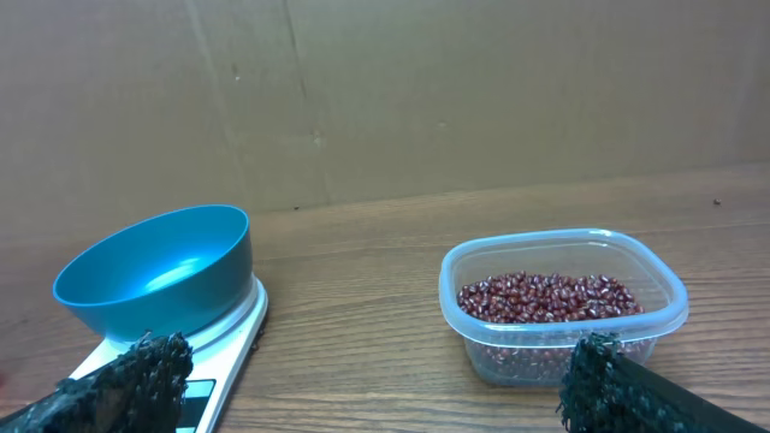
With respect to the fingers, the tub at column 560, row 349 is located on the right.
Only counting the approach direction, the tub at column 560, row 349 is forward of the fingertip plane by 11.2cm.
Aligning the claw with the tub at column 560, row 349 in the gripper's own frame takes 10.9cm to the right and 10.4cm down.
